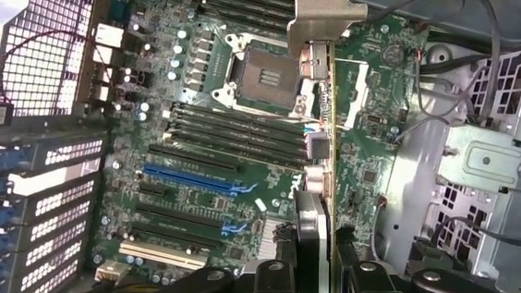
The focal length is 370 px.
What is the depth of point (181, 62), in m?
0.356
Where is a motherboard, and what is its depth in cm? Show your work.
Location: (215, 113)
Opposite edges: (99, 107), (391, 172)
Size in the image = √((391 - 99)² + (172 - 107)²) = 299 px
Physical size ≈ 29.7 cm
Distance = focal length × physical size / size in the image = 370 × 29.7 / 299 = 36.8 cm
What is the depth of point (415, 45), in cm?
36.4
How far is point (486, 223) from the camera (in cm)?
30.1
